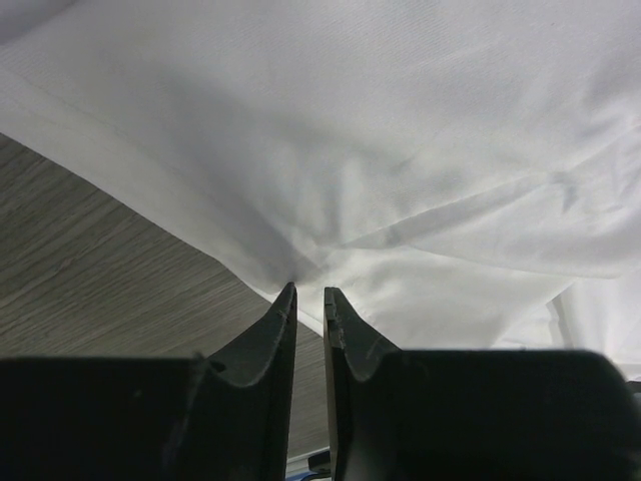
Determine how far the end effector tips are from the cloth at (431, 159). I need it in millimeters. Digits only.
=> 66
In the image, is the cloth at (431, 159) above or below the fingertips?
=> above
